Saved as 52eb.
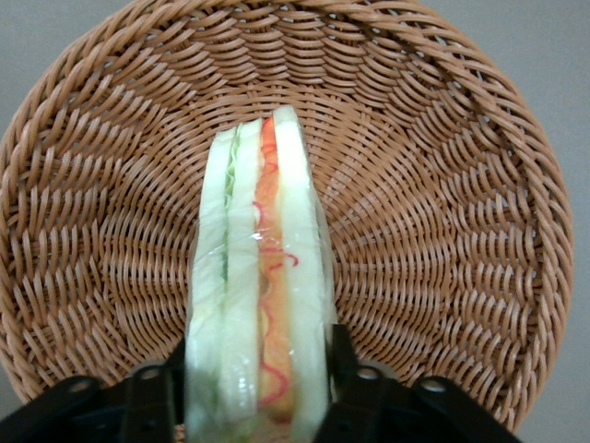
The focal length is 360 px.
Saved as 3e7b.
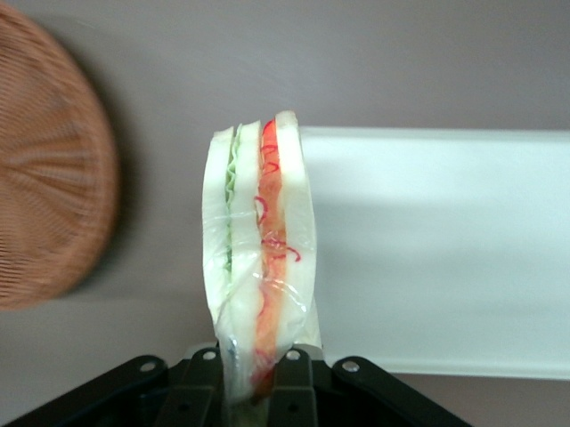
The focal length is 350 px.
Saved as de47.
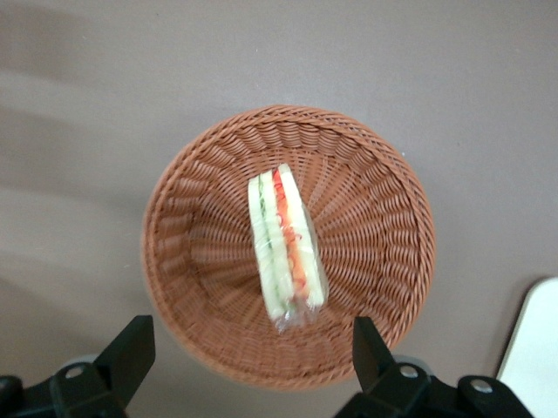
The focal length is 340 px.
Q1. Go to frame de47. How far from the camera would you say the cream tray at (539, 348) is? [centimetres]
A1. about 40.5 cm

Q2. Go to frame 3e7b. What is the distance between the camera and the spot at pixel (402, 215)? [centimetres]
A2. about 35.4 cm

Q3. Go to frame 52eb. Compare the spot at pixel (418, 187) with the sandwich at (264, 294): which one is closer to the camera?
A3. the sandwich at (264, 294)

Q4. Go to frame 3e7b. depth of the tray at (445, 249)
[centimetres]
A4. about 36.0 cm

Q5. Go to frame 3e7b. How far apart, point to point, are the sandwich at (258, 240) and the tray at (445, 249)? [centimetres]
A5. about 28.1 cm

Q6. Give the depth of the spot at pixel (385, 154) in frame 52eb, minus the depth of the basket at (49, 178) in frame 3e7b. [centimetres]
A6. -14.8 cm

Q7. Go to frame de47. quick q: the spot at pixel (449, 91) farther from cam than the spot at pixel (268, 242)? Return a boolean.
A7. true

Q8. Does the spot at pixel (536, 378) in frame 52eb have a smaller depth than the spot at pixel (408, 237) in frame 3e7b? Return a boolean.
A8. true

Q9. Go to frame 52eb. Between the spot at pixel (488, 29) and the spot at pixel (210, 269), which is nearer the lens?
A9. the spot at pixel (210, 269)

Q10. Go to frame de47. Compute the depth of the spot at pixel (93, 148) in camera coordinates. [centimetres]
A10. about 37.4 cm

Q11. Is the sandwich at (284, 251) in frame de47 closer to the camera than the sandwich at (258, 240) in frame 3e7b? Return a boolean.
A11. false

